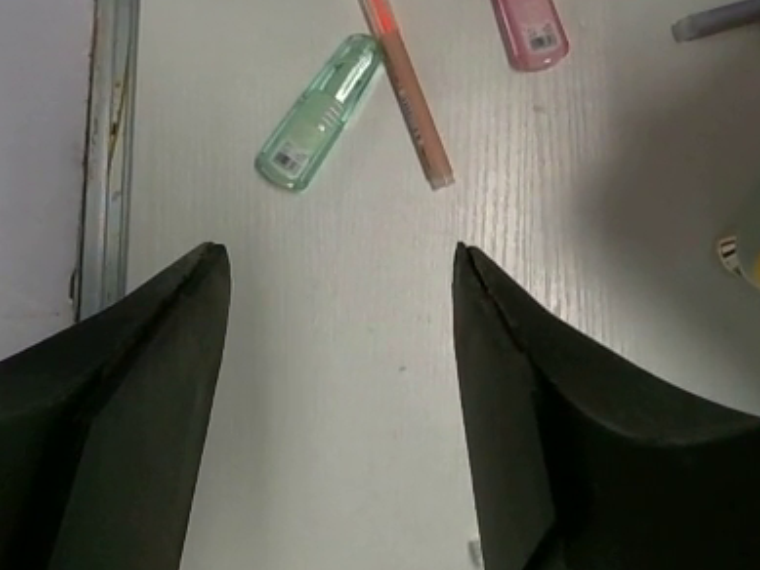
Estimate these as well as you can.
[request] Moving left or right — which one takes the gripper away from the thin orange pen at pixel (401, 81)?
[reply] left
[request] Is the green marker at pixel (321, 112) currently positioned right of the claw? (Y/N)
[reply] N
[request] Assess: does a 40 centimetres forward motion of the gripper take the fingertips past the green marker at pixel (321, 112)? (Y/N)
[reply] Y
